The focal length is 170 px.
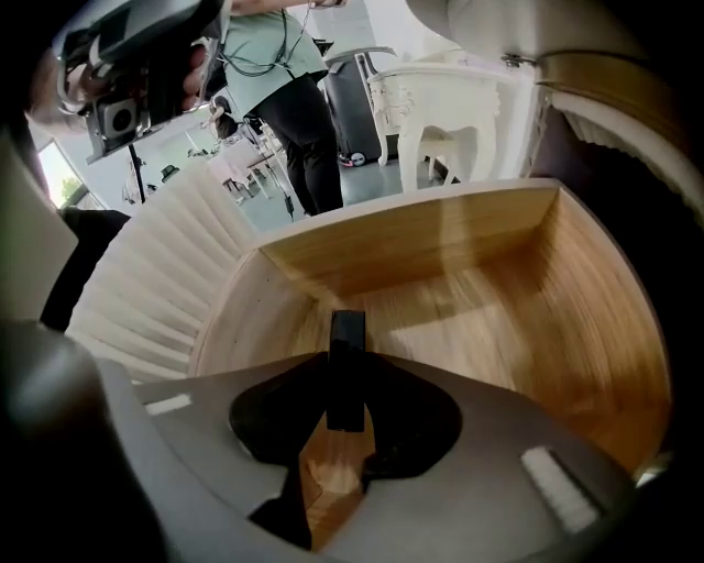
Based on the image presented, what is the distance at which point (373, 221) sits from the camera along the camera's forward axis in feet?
0.352

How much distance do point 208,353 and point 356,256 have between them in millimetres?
126

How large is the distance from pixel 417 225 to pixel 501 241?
0.099 meters

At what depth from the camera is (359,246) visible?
0.125 meters

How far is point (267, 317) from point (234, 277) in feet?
0.149

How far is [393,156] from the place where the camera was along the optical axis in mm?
1564

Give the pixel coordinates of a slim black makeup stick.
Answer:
[348,335]

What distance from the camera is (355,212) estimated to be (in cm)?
10.5

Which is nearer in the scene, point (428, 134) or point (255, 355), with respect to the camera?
point (255, 355)

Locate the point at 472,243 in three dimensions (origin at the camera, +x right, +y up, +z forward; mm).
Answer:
(108, 30, 129)

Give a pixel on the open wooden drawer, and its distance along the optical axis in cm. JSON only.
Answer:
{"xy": [440, 253], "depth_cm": 13.7}

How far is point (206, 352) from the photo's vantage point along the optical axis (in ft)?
0.261

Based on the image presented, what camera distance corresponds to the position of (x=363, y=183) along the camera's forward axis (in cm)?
139.0

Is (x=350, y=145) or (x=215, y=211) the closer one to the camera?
(x=215, y=211)

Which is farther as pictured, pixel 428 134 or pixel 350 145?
pixel 350 145

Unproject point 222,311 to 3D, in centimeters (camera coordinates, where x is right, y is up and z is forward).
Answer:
(-8.6, -2.3, 9.4)

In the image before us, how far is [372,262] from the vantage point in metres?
0.140

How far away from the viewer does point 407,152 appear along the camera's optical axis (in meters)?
0.533

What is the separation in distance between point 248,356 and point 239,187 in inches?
134.05
